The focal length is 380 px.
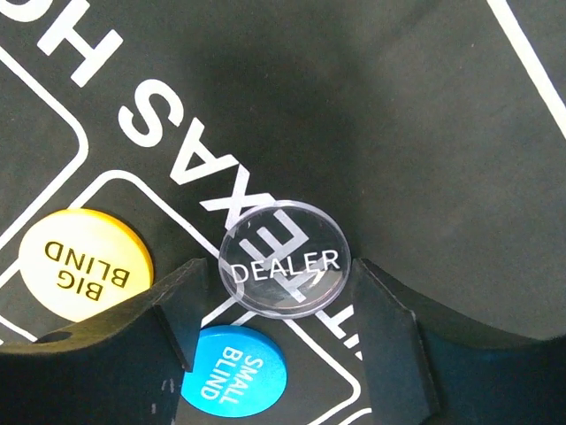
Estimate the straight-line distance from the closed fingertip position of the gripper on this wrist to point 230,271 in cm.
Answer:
1.9

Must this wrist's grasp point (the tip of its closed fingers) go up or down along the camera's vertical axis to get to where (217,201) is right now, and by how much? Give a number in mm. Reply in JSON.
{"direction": "up", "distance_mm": 25}

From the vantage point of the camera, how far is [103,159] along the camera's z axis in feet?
0.443

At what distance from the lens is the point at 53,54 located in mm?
121

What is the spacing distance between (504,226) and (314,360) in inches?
3.81

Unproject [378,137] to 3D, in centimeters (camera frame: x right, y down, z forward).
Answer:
(3.3, -2.6, 13.2)

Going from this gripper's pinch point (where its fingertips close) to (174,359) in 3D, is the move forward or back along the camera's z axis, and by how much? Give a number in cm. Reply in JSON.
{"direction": "back", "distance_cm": 3.4}

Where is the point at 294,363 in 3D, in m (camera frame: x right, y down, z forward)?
(0.005, 0.068, 0.172)

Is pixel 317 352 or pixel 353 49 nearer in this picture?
pixel 353 49

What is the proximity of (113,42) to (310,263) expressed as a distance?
10.1cm

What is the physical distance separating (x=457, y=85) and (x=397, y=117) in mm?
21

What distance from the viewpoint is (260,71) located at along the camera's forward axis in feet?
0.406

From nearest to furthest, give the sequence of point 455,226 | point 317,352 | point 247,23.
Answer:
1. point 247,23
2. point 455,226
3. point 317,352

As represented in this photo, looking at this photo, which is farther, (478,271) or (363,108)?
(478,271)

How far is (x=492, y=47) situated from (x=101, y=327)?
13.7 cm

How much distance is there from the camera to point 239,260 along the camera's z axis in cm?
14.8

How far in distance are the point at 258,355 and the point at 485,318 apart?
0.098 meters

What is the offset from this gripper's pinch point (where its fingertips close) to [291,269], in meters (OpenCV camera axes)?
(0.005, 0.002, 0.001)

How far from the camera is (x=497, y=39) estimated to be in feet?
0.393

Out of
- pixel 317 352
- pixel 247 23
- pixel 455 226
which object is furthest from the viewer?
pixel 317 352

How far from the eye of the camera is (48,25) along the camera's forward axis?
0.118 metres

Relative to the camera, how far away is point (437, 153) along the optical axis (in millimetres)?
134

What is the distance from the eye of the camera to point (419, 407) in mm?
80

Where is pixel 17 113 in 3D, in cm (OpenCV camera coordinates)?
(-9.0, -3.3, 12.9)

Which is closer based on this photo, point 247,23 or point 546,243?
point 247,23

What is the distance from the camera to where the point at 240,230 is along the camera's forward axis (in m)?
0.144
